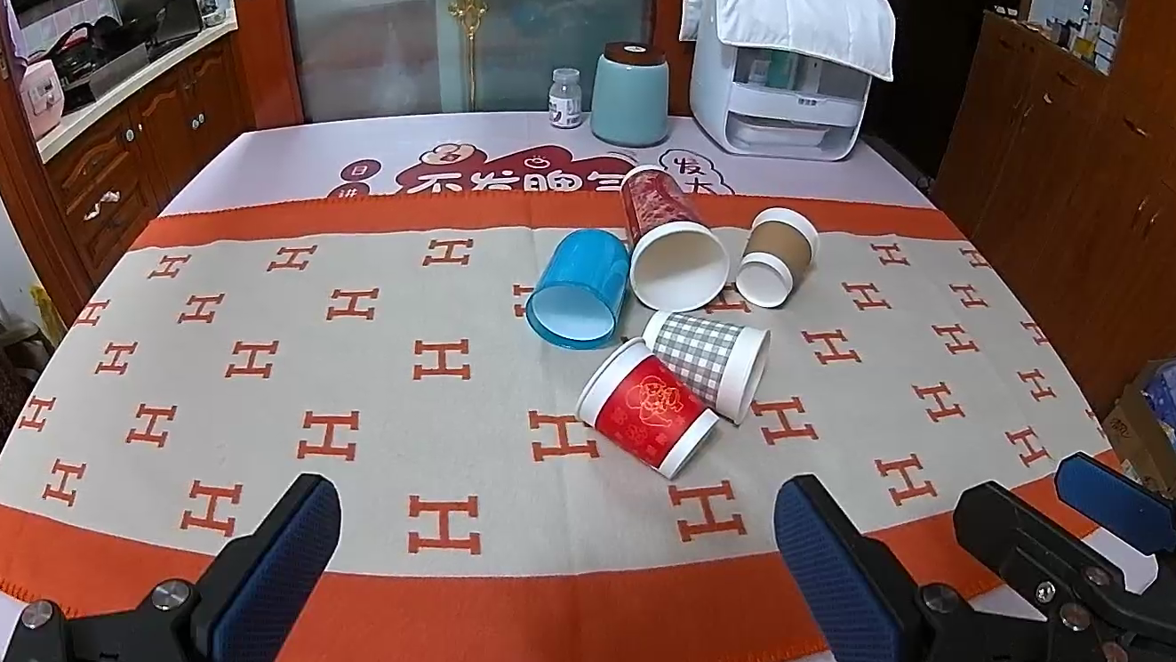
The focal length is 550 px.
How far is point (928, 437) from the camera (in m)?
0.397
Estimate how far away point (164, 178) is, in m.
1.559
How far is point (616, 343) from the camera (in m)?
0.476
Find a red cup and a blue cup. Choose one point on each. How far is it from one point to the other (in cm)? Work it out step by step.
Red cup: at (636, 402), depth ~ 35.6 cm
Blue cup: at (572, 310), depth ~ 45.7 cm
Offset in the image plane ~ 7.5 cm
Depth offset = 45.7 - 35.6 = 10.1 cm
Straight-line distance = sqrt(offset in the image plane**2 + depth offset**2) = sqrt(7.5**2 + 10.1**2) = 12.6 cm
